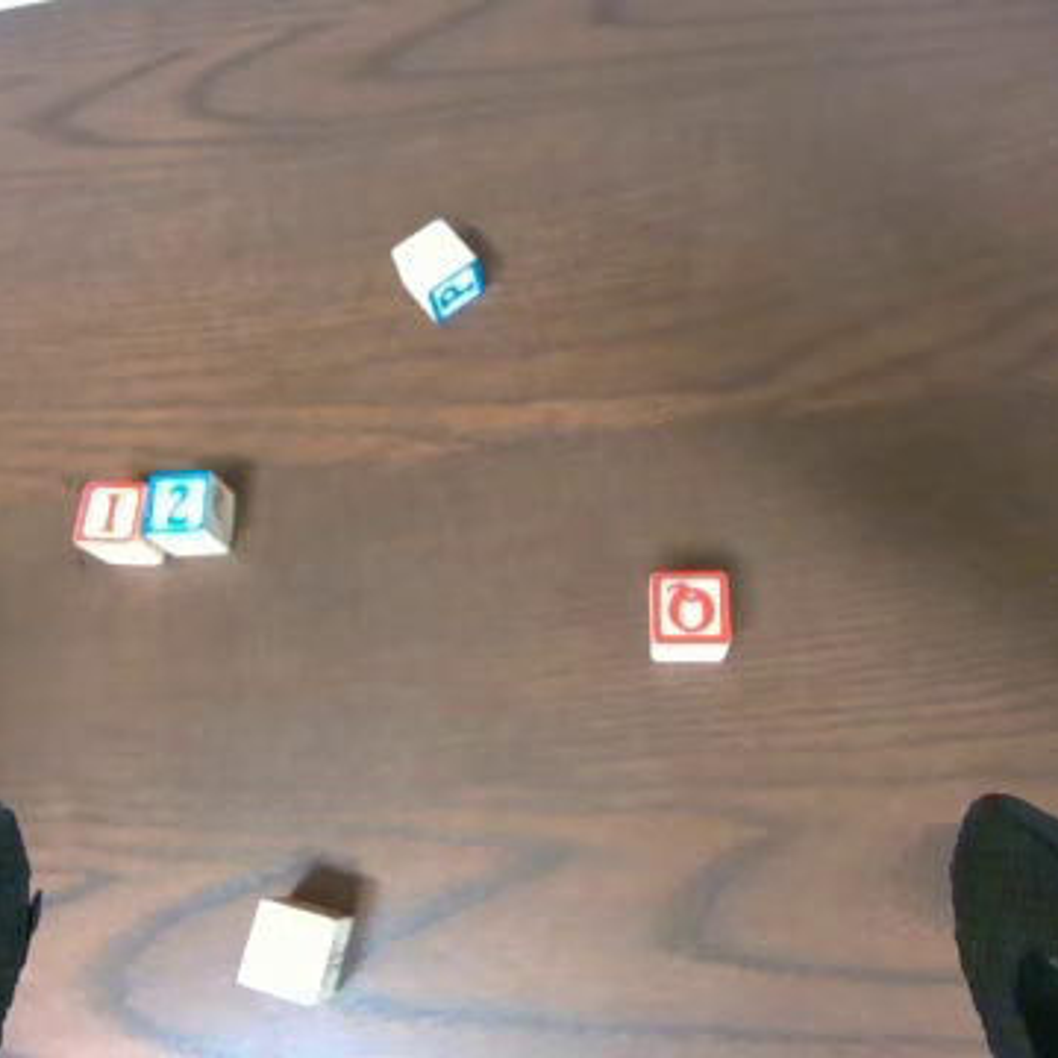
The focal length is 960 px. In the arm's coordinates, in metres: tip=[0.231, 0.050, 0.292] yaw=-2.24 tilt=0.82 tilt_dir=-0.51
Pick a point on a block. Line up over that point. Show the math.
Block: at (298, 936)
Going straight down, the gripper lands at: (609, 897)
Gap right in the picture ≈ -0.115 m
Gap up in the picture ≈ -0.014 m
Picture right, in the arm's axes = (cos(yaw), sin(yaw)) = (cos(-2.24), sin(-2.24)) = (-0.620, -0.784)
Picture up, in the arm's axes = (-sin(yaw), cos(yaw)) = (0.784, -0.620)
Move = gap right × picture right + gap up × picture up = -0.115 × (-0.620, -0.784) + (-0.014) × (0.784, -0.620) = (0.060, 0.099) m
Target = tip + move = (0.231, 0.050) + (0.060, 0.099) = (0.291, 0.149) m
Distance to move = √(0.060² + 0.099²) = 0.116 m
Lined up before moving (within 0.02 m)? 0.116 ≥ 0.02, so no
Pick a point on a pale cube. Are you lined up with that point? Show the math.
Pale cube: at (436, 263)
Going straight down, the gripper lands at: (609, 897)
Gap right in the picture ≈ -0.066 m
Gap up in the picture ≈ 0.279 m
Picture right, in the arm's axes = (cos(yaw), sin(yaw)) = (cos(-2.24), sin(-2.24)) = (-0.620, -0.784)
Picture up, in the arm's axes = (-sin(yaw), cos(yaw)) = (0.784, -0.620)
Move = gap right × picture right + gap up × picture up = -0.066 × (-0.620, -0.784) + 0.279 × (0.784, -0.620) = (0.260, -0.121) m
Target = tip + move = (0.231, 0.050) + (0.260, -0.121) = (0.491, -0.071) m
Distance to move = √(0.260² + (-0.121)²) = 0.287 m
Lined up (within 0.02 m)? 0.287 ≥ 0.02, so no
